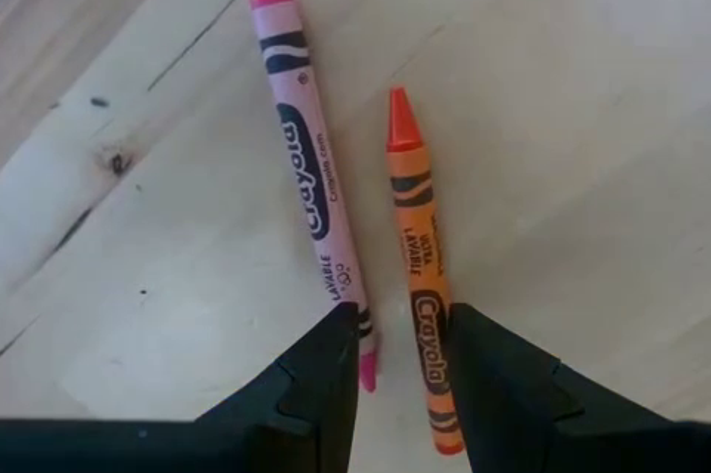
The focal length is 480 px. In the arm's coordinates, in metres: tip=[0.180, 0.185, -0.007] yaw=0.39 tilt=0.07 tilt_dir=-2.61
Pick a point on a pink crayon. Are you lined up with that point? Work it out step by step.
Pink crayon: at (283, 43)
Where the gripper would land: (407, 314)
Error right in the image ≈ -0.025 m
Error up in the image ≈ 0.060 m
Image right, in the arm's axes = (cos(yaw), sin(yaw)) = (cos(0.39), sin(0.39)) = (0.925, 0.380)
Image up, in the arm's axes = (-sin(yaw), cos(yaw)) = (-0.380, 0.925)
Move = error right × image right + error up × image up = -0.025 × (0.925, 0.380) + 0.060 × (-0.380, 0.925) = (-0.046, 0.046) m
Goal = tip + move = (0.180, 0.185) + (-0.046, 0.046) = (0.134, 0.231) m
Distance to move = √((-0.046)² + 0.046²) = 0.065 m
Lined up (within 0.02 m)? 0.065 ≥ 0.02, so no
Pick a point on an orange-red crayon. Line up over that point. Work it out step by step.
Orange-red crayon: at (408, 157)
Where the gripper would land: (407, 314)
Error right in the image ≈ -0.001 m
Error up in the image ≈ 0.039 m
Image right, in the arm's axes = (cos(yaw), sin(yaw)) = (cos(0.39), sin(0.39)) = (0.925, 0.380)
Image up, in the arm's axes = (-sin(yaw), cos(yaw)) = (-0.380, 0.925)
Move = error right × image right + error up × image up = -0.001 × (0.925, 0.380) + 0.039 × (-0.380, 0.925) = (-0.016, 0.036) m
Goal = tip + move = (0.180, 0.185) + (-0.016, 0.036) = (0.164, 0.221) m
Distance to move = √((-0.016)² + 0.036²) = 0.039 m
Lined up before moving (within 0.02 m)? 0.039 ≥ 0.02, so no
